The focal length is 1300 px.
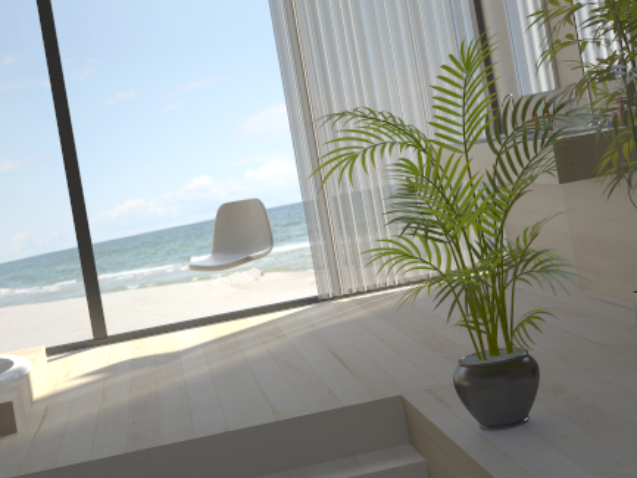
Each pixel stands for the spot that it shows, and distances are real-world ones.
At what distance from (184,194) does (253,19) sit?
100 inches

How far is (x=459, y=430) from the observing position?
3.95 metres

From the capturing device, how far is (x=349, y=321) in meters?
6.64

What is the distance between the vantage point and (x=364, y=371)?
17.0 ft

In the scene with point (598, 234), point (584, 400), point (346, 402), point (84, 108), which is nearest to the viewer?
point (584, 400)

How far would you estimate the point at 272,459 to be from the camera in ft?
15.0

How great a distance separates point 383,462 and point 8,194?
1356 centimetres

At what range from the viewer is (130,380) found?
238 inches

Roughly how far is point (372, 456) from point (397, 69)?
3448 mm

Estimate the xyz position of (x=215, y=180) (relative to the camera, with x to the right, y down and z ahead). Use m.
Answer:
(-1.38, -0.80, 17.71)

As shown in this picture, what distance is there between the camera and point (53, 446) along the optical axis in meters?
4.85

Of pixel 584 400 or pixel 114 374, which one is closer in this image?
pixel 584 400

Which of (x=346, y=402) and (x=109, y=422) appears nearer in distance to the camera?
(x=346, y=402)

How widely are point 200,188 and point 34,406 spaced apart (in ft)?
39.3

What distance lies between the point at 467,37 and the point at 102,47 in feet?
35.0

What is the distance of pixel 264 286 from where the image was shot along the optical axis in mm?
17833

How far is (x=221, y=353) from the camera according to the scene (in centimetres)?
633

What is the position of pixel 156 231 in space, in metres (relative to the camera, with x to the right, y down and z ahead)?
(-2.16, -0.11, 17.67)

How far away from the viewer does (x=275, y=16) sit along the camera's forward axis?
290 inches

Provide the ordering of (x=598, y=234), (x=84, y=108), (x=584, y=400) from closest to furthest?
(x=584, y=400)
(x=598, y=234)
(x=84, y=108)

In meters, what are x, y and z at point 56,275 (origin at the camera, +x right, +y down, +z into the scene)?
(-3.42, 0.46, 17.46)

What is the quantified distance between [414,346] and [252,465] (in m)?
1.22
